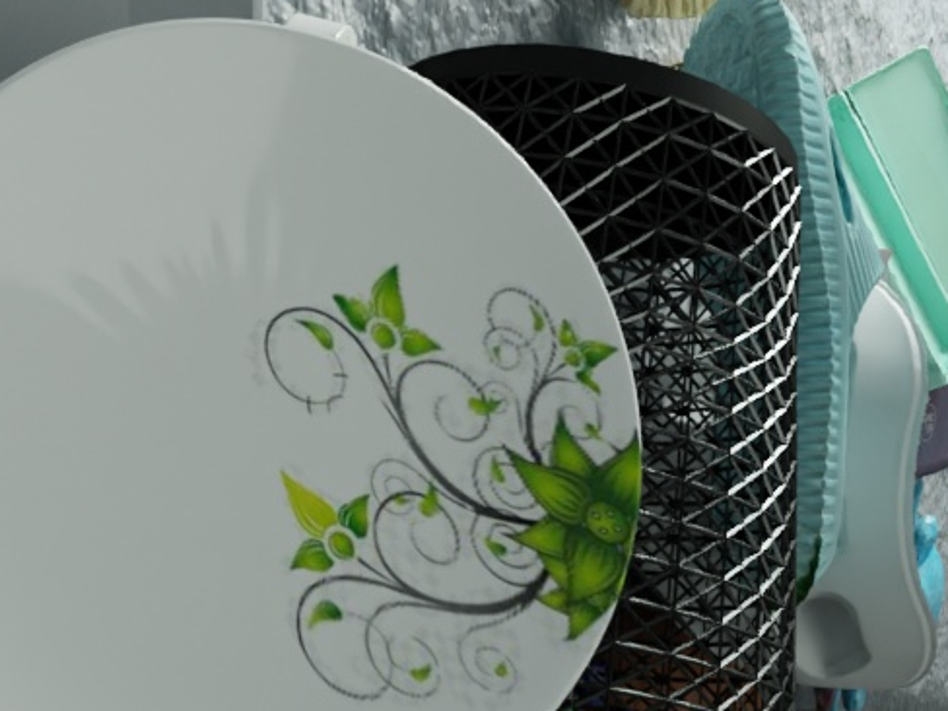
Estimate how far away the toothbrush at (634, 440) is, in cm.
91.0
